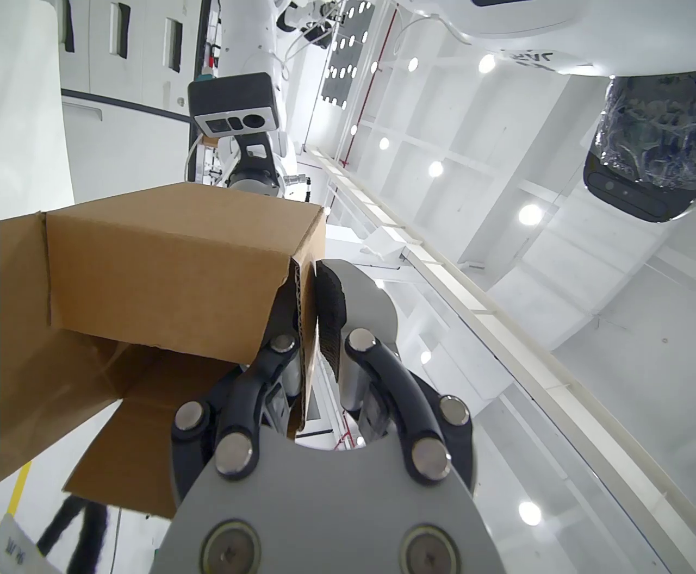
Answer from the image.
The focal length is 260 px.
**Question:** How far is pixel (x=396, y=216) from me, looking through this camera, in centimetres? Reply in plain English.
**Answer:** Pixel (x=396, y=216) is at a depth of 587.8 centimetres.

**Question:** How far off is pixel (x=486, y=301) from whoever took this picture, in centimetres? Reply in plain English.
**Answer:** The camera sees pixel (x=486, y=301) at a depth of 420.7 centimetres.

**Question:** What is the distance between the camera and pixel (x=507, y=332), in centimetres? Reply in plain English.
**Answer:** The range from the camera to pixel (x=507, y=332) is 376.4 centimetres.

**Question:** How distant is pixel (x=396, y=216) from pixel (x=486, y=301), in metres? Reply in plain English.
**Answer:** The real-world distance between pixel (x=486, y=301) and pixel (x=396, y=216) is approximately 2.700 metres.

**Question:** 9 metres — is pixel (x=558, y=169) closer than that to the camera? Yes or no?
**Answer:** yes

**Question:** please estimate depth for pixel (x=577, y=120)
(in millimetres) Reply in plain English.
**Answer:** The range from the camera to pixel (x=577, y=120) is 4065 millimetres.

